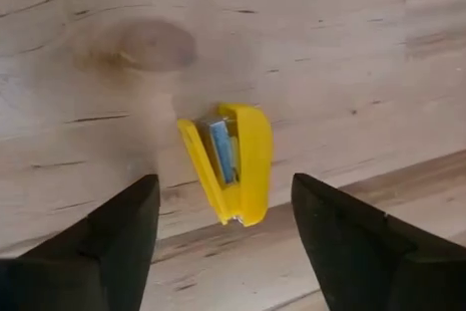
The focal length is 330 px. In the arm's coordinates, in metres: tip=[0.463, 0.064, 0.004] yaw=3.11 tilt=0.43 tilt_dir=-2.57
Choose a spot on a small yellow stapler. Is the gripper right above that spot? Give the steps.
Small yellow stapler: pixel (228, 163)
Going straight down, the gripper lands at: (230, 185)
Error right in the image ≈ -0.001 m
Error up in the image ≈ 0.008 m
Image right, in the arm's axes = (cos(yaw), sin(yaw)) = (cos(3.11), sin(3.11)) = (-1.000, 0.032)
Image up, in the arm's axes = (-sin(yaw), cos(yaw)) = (-0.032, -1.000)
Move = error right * image right + error up * image up = -0.001 * (-1.000, 0.032) + 0.008 * (-0.032, -1.000) = (0.001, -0.008) m
Goal = tip + move = (0.463, 0.064) + (0.001, -0.008) = (0.464, 0.056) m
Length of the move = sqrt(0.001^2 + (-0.008)^2) = 0.008 m
Lined up (within 0.02 m)? 0.008 < 0.02, so yes
